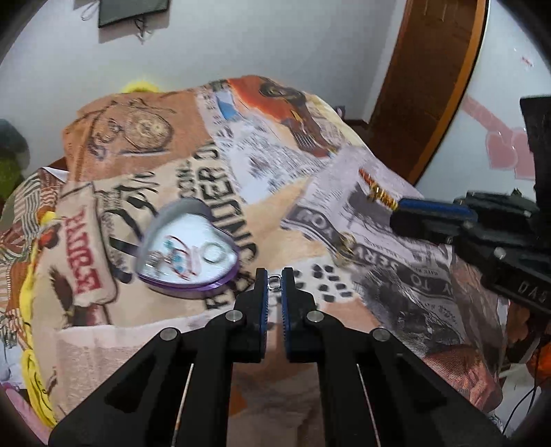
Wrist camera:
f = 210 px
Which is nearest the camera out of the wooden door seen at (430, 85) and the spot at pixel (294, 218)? The spot at pixel (294, 218)
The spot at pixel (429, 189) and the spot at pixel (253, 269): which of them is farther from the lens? The spot at pixel (429, 189)
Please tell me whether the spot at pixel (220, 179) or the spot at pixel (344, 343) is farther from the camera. The spot at pixel (220, 179)
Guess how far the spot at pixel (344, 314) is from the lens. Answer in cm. 15 cm
